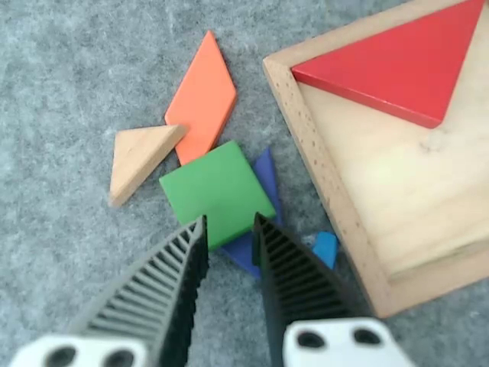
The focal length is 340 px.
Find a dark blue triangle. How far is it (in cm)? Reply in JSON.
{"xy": [267, 177], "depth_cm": 14.7}
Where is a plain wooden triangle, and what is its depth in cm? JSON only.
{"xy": [137, 157], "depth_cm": 15.3}
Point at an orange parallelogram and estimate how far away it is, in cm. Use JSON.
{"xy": [202, 99], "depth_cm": 15.7}
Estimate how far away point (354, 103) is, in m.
0.16
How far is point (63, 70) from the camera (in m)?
0.17
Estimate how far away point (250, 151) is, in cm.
15.8
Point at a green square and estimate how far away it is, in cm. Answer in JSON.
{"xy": [216, 191], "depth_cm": 13.7}
